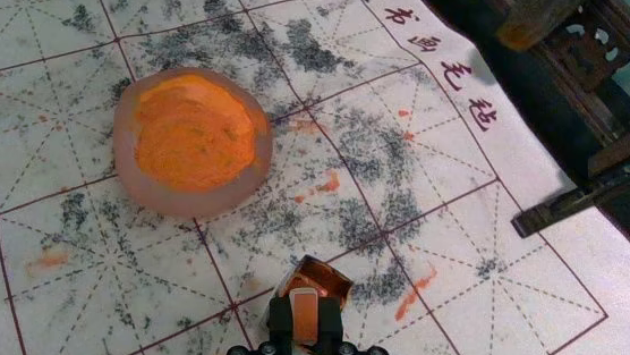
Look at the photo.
Find the true width of the round dish. Use m. Round it. Tell me briefly.
=> Approximately 0.09 m.
What's the distance to the orange-and-white block from the camera position (m)? Round it. Answer in a sentence.
=> The orange-and-white block sits about 0.15 m away.
